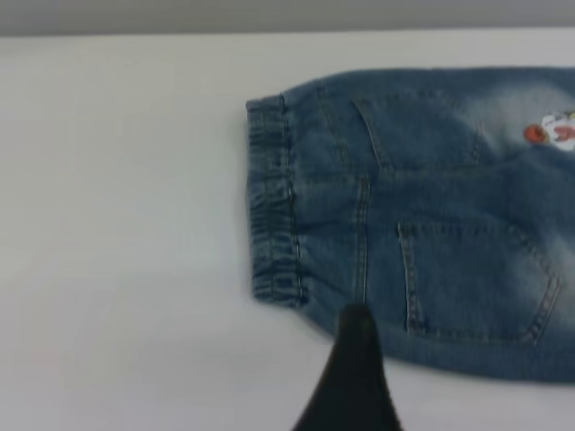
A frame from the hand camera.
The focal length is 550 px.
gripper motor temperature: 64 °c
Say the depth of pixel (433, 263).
49.7 centimetres
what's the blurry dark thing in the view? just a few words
probably part of the gripper
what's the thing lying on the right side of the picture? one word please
pants
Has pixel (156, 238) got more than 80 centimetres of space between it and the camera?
nope
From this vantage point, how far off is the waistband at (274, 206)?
52.5 centimetres
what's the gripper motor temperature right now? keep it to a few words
64 °c
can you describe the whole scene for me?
a pair of blue denim pants with an elastic waistband is laid out on a plain white surface, running off the right edge of the view. there's a small red and white decoration on the fabric near the right edge. a blurry dark shape, probably part of the gripper, pokes up from the bottom.
